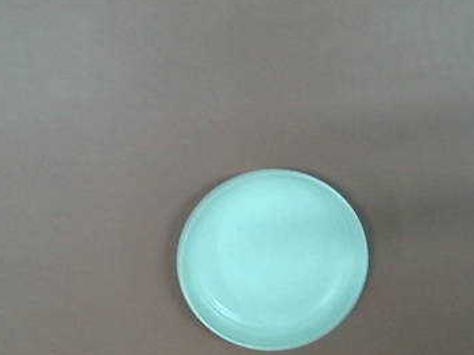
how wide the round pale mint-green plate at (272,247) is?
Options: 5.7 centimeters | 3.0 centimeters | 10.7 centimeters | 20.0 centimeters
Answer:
20.0 centimeters
